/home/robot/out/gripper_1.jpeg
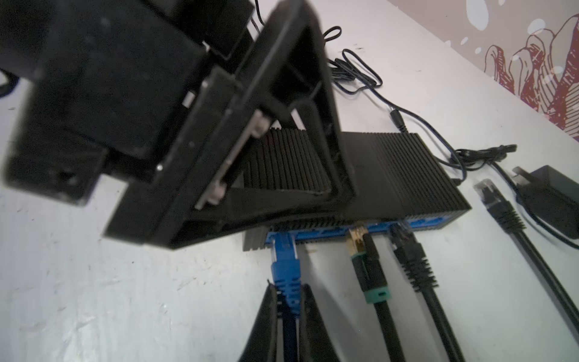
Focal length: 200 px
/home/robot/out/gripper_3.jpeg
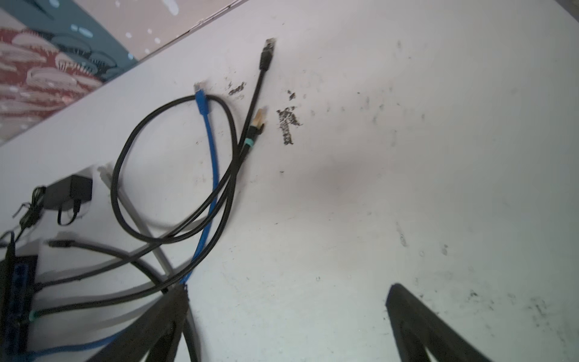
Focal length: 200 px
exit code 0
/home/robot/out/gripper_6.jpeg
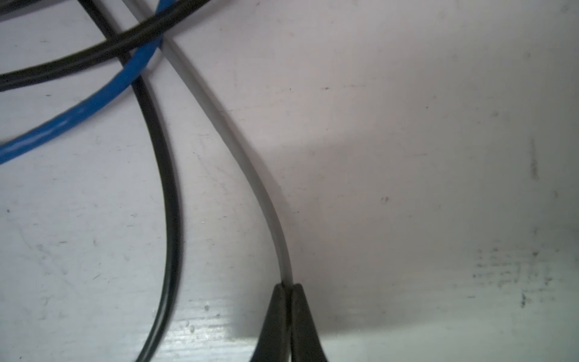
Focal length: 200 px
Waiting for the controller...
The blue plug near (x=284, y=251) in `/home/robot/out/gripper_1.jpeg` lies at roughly 9.8 centimetres from the camera.
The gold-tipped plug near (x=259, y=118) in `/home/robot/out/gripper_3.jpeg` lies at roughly 24.0 centimetres from the camera.
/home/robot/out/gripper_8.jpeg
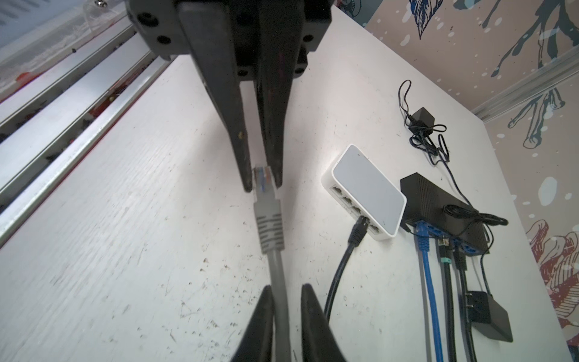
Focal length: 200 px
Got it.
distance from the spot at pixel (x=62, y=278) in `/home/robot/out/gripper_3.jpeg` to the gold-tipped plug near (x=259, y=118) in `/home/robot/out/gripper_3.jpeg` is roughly 33.2 centimetres
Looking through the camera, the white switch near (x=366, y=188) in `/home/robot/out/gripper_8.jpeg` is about 24.3 centimetres away.
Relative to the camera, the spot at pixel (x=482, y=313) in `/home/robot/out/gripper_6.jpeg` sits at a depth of 10.7 centimetres.
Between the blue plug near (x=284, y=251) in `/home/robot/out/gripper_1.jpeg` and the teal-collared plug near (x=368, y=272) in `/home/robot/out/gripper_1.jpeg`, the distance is 4.5 centimetres.
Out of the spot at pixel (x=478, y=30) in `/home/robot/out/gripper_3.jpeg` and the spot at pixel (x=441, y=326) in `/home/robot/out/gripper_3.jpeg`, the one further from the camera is the spot at pixel (x=478, y=30) in `/home/robot/out/gripper_3.jpeg`.
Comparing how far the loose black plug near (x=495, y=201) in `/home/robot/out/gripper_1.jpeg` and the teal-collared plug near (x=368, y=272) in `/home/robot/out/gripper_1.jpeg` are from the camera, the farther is the loose black plug.
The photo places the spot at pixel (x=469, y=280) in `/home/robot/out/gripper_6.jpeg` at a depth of 10.7 centimetres.
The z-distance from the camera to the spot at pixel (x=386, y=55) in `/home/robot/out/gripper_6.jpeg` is 11.1 centimetres.
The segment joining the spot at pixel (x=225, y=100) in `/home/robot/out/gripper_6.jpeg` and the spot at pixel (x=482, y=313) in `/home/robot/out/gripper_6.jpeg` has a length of 17.2 centimetres.
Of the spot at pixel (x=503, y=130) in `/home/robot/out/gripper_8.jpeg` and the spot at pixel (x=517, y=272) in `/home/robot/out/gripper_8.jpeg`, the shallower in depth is the spot at pixel (x=517, y=272) in `/home/robot/out/gripper_8.jpeg`.
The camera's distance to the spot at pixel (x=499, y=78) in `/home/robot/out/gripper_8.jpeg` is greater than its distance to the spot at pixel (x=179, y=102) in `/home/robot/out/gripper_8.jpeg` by 36.0 centimetres.
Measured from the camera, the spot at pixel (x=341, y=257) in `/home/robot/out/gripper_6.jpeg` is 10.7 centimetres away.
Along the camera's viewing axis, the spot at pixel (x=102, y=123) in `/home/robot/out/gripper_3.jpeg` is 33.3 centimetres out.
